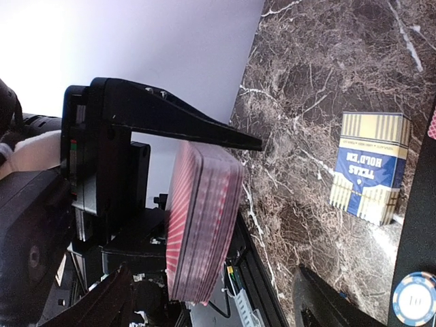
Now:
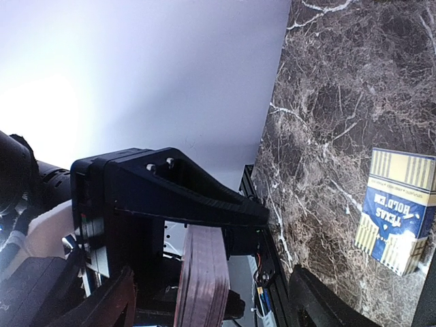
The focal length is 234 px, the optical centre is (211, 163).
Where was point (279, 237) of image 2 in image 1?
[249, 213]
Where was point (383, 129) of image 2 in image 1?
[352, 98]
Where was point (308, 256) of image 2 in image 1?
[280, 227]
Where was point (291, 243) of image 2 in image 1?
[261, 217]
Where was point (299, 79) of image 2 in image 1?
[271, 61]
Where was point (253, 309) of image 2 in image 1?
[223, 289]
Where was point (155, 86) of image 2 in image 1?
[128, 64]
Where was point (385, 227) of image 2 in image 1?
[359, 181]
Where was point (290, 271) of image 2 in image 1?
[262, 246]
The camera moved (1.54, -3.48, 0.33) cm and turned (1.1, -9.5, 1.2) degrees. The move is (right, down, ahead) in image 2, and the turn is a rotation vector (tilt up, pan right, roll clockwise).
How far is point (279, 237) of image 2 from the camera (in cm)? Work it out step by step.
Match in image 1: (249, 213)
Lens distortion: too large to triangulate
Depth by eye ≈ 37.8 cm
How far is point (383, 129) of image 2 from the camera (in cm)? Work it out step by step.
Match in image 1: (352, 98)
Lens distortion: too large to triangulate
Depth by eye ≈ 17.6 cm
